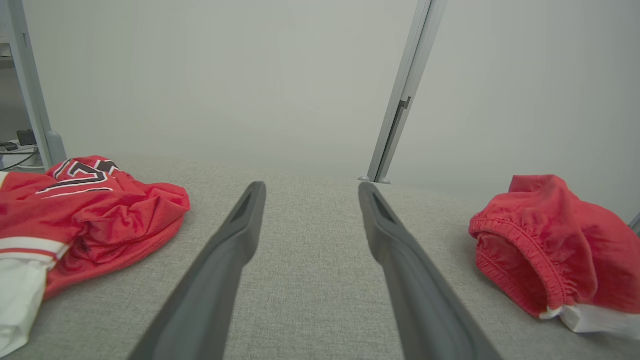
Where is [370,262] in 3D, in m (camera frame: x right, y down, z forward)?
(0.057, 0.099, 0.268)

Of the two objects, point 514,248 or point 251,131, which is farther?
point 251,131

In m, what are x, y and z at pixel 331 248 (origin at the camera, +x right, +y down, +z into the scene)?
(0.015, 0.086, 0.278)

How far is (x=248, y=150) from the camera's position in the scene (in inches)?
29.00

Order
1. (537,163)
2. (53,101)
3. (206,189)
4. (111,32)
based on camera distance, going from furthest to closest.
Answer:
(537,163) > (53,101) > (111,32) > (206,189)

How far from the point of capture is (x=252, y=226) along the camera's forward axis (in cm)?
8.1

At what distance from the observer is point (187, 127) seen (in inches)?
27.60

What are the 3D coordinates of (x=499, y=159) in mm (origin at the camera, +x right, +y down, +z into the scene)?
(573, -45, 755)

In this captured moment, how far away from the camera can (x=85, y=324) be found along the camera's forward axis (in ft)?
0.56

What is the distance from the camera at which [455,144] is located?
0.74 m

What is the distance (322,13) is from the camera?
58.0cm

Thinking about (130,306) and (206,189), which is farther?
(206,189)

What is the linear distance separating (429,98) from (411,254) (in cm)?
70.9

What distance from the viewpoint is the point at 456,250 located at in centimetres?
31.2

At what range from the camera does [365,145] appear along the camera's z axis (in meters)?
0.73

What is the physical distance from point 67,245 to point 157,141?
61.5 centimetres

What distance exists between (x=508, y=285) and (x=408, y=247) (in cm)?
26.9

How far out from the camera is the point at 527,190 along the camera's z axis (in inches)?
11.37

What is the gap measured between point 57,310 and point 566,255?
1.442ft

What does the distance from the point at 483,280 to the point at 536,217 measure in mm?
90

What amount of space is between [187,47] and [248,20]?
17.2 centimetres

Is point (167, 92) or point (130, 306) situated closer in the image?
point (130, 306)

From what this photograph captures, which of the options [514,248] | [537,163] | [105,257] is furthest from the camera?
[537,163]
